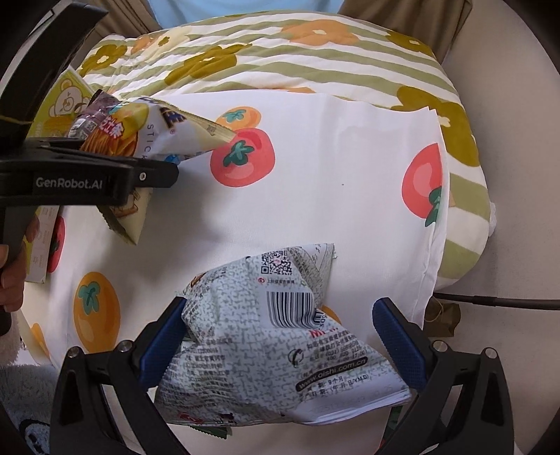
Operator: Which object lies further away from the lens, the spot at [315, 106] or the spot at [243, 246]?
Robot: The spot at [315, 106].
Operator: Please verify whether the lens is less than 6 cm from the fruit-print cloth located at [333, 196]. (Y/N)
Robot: N.
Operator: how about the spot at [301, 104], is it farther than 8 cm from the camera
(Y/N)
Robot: Y.
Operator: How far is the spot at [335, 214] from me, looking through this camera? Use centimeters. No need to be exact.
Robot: About 15 cm.
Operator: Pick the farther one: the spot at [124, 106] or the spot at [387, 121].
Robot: The spot at [387, 121].
